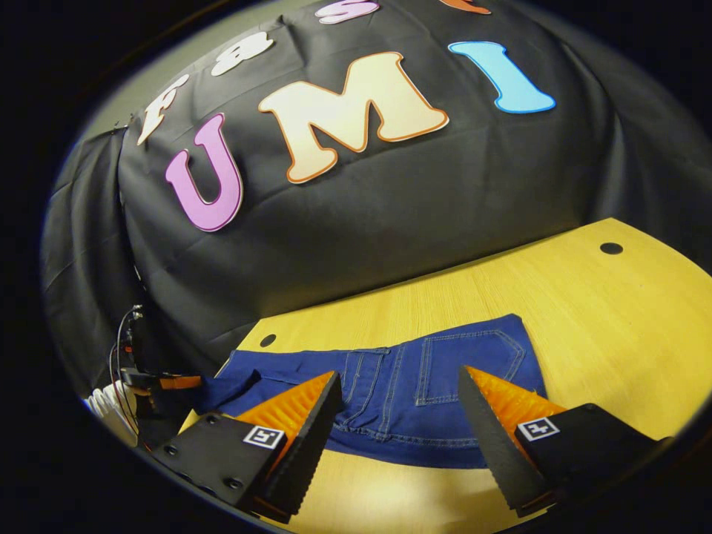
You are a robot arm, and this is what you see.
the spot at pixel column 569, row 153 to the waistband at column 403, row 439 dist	0.713 metres
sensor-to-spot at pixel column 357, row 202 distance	0.476 metres
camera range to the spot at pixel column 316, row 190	0.477 metres
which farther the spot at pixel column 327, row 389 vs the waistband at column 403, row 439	the waistband at column 403, row 439
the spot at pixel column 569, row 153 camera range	0.328 metres
